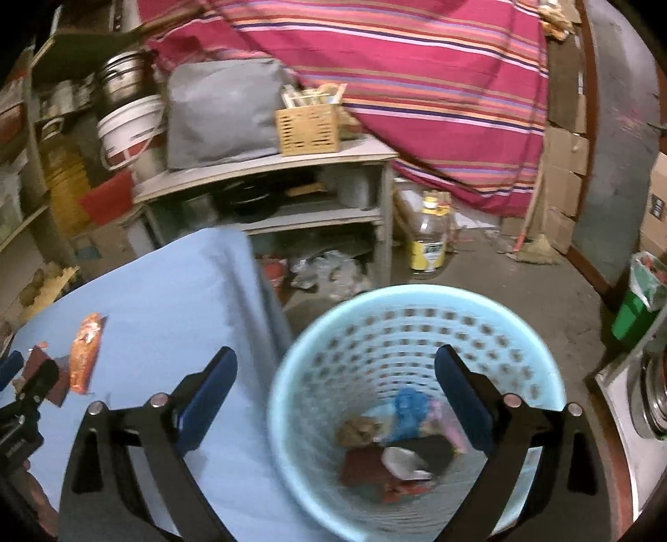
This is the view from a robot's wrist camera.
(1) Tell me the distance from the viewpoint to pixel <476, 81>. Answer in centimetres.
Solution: 72.3 cm
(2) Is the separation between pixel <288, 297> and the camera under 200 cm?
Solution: yes
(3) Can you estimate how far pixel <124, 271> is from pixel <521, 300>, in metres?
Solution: 1.318 m
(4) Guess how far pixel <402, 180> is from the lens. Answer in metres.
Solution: 1.080 m
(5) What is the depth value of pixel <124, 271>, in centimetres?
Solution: 37.6 cm
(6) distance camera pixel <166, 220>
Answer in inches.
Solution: 28.5 in
